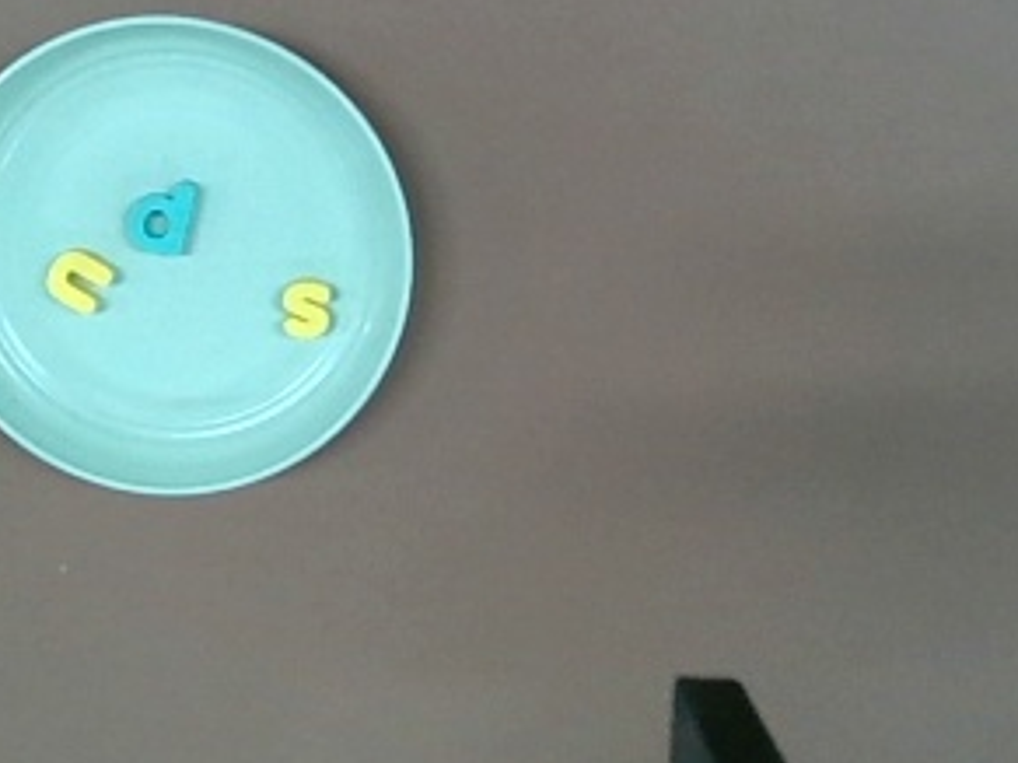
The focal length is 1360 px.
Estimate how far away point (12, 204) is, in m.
0.560
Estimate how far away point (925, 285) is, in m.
0.570
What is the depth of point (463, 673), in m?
0.607
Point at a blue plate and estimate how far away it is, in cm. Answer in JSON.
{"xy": [169, 243], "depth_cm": 55.7}
